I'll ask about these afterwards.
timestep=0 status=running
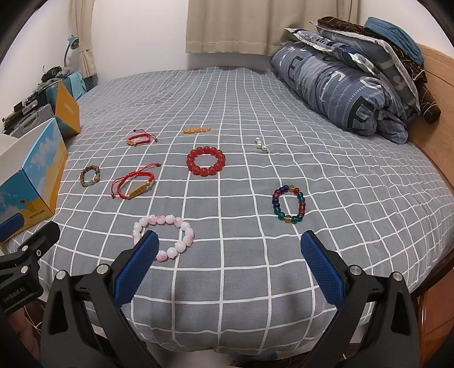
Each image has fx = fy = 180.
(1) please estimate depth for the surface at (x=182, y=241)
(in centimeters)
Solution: Looks like 18.2 centimeters.
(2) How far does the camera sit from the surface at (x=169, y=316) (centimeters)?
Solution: Around 12.5 centimeters.
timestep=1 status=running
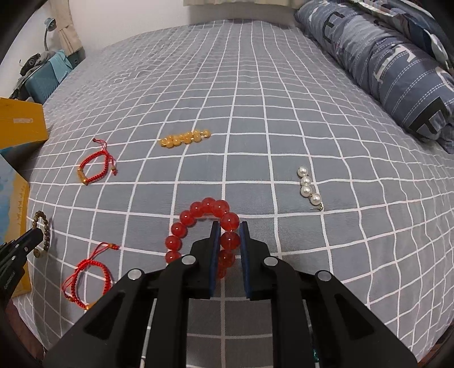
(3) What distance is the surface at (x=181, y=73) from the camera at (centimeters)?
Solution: It's roughly 36.6 centimeters from the lens.
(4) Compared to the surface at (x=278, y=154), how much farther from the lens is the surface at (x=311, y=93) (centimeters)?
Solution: By about 9.7 centimeters.
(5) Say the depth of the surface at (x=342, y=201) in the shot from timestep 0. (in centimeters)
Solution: Close to 24.3 centimeters.
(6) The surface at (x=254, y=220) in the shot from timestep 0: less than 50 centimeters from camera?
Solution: Yes
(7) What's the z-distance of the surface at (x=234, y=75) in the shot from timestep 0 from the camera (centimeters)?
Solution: About 92.9 centimeters from the camera.
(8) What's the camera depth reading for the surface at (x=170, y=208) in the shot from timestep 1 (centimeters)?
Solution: The depth is 16.2 centimeters.
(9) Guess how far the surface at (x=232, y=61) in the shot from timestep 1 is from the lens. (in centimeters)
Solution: Around 40.2 centimeters.
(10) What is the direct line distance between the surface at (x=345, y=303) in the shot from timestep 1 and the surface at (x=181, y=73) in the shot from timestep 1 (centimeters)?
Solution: Roughly 49.1 centimeters in a straight line.
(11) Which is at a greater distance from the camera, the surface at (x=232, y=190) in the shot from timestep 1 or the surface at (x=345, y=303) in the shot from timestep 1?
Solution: Looks like the surface at (x=232, y=190) in the shot from timestep 1.
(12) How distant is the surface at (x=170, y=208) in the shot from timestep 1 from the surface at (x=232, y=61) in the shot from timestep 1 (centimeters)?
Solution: My estimate is 44.3 centimeters.
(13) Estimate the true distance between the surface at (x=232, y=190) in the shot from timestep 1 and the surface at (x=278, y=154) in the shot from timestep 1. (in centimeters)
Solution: Roughly 7.1 centimeters.
